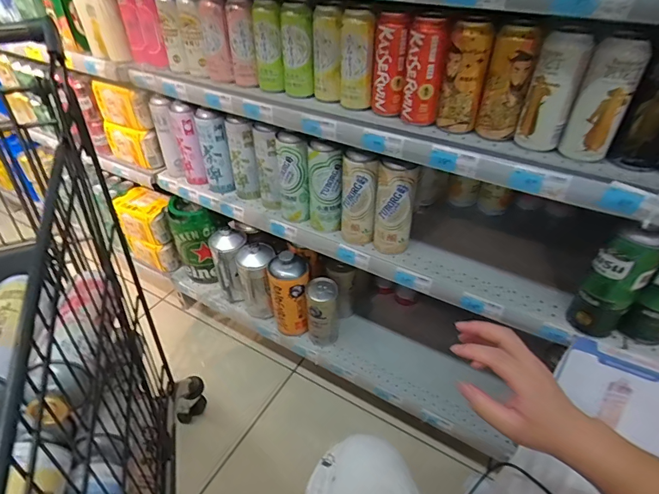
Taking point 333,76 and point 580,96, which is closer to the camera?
point 580,96

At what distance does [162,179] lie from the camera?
1.196 m

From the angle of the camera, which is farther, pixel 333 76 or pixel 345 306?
pixel 345 306

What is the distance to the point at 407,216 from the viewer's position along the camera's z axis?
84.5 cm

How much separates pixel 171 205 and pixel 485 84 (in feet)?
3.106

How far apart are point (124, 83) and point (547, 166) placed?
1026 mm

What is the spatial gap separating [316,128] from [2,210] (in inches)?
20.96

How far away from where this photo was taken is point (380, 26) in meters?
0.670

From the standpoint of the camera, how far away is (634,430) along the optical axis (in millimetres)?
730

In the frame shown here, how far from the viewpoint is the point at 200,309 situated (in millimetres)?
1494

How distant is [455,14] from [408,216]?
38.6cm

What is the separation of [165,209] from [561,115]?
1.090 meters

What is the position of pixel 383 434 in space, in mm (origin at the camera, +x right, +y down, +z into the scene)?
(158, 546, 1179)

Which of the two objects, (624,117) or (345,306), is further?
(345,306)

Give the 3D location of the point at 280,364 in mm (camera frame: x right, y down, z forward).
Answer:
(-158, 378, 1299)

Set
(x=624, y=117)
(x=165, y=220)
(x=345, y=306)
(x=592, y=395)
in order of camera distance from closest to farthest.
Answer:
(x=624, y=117), (x=592, y=395), (x=345, y=306), (x=165, y=220)

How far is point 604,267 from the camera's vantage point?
640mm

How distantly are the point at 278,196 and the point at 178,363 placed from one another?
0.797 metres

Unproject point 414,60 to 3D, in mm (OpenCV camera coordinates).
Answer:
(138, -301, 655)

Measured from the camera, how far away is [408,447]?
1138mm

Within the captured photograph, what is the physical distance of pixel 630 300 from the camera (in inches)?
25.51

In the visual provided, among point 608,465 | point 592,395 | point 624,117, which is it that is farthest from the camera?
point 592,395

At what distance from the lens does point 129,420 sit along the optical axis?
1.840 ft
